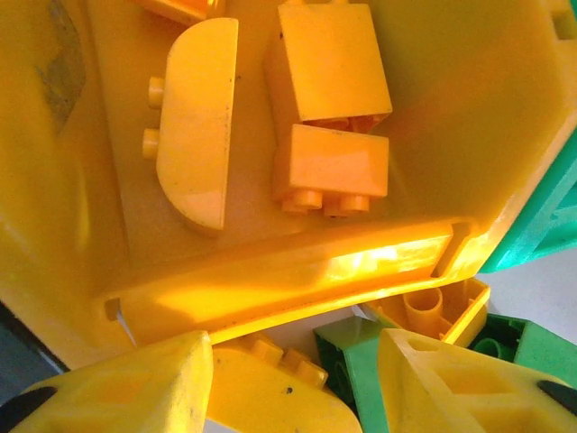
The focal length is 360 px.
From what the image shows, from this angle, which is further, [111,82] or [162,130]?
[111,82]

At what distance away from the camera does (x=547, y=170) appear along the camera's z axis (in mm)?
88

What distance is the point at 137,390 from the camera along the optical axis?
2.81 inches

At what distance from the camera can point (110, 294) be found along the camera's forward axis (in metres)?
0.077

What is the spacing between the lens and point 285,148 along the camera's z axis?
0.366ft

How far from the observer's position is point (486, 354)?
0.426 feet

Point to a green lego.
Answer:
[356,356]

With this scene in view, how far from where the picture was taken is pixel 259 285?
87mm

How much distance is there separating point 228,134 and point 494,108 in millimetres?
71

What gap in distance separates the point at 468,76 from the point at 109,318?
0.110 metres

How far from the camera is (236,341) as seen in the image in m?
0.100

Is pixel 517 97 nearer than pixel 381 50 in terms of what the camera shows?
Yes

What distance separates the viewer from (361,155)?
0.356ft

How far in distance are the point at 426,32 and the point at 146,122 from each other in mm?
95

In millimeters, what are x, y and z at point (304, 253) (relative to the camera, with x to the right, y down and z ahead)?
(4, 9, 89)

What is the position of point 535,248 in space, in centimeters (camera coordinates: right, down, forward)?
(8.0, 1.1, 11.4)

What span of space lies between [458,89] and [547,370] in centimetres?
9.8

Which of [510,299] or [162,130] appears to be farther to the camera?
[510,299]

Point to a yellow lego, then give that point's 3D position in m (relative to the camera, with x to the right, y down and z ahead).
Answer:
(270, 397), at (-0.005, 0.050, 0.098)
